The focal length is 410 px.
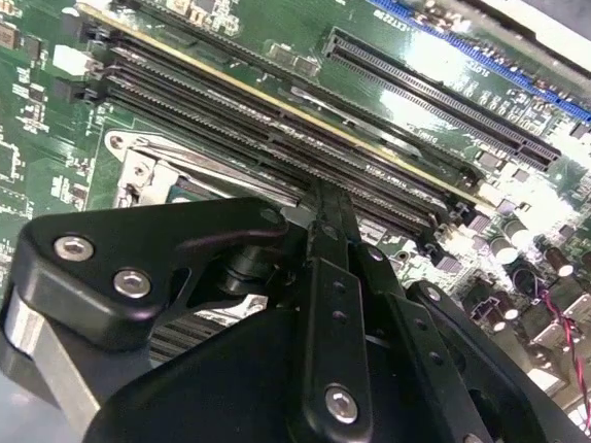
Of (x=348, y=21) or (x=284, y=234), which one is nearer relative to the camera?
(x=284, y=234)

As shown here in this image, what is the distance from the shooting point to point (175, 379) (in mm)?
62

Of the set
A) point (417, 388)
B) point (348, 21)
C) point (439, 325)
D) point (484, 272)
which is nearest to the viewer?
point (417, 388)

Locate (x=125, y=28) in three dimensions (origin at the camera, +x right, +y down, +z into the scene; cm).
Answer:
(-5.4, -6.1, 12.8)

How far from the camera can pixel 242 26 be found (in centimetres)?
13.8

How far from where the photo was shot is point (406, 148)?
6.07 inches

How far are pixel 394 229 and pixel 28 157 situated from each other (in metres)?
0.15

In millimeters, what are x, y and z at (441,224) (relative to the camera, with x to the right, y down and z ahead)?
(57, 1, 159)

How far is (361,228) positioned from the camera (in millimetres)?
175

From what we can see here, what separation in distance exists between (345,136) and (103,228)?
0.327ft

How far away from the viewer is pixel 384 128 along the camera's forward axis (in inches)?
5.95

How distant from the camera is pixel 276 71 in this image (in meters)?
0.14

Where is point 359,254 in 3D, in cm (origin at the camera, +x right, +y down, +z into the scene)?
(1.9, 1.0, 12.1)

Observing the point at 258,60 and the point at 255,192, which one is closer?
the point at 258,60

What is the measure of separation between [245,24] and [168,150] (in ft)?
0.18

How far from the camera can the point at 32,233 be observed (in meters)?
0.07

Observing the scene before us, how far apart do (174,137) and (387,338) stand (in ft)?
0.37

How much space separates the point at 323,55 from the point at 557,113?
0.285 feet

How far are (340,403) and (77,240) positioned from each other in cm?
5.3

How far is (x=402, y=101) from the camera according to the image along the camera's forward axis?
14.6 cm

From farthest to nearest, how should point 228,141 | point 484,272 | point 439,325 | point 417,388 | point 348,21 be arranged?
1. point 484,272
2. point 228,141
3. point 348,21
4. point 439,325
5. point 417,388

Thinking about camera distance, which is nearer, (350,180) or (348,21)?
(348,21)

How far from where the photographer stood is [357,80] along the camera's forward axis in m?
0.14
